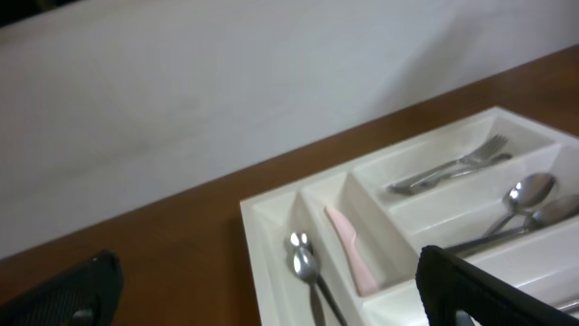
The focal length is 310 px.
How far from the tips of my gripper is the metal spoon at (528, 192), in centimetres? 42.6 centimetres.
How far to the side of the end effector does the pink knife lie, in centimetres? 10.7 centimetres right.
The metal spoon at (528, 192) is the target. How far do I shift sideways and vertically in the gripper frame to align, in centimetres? 31.6 centimetres right, then 13.8 centimetres down.
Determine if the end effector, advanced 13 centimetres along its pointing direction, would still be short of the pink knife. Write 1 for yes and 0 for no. 1
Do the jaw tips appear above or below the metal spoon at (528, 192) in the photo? Below.
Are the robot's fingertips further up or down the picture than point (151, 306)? Up.
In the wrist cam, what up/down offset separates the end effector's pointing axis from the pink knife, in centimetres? 21.7 centimetres down.
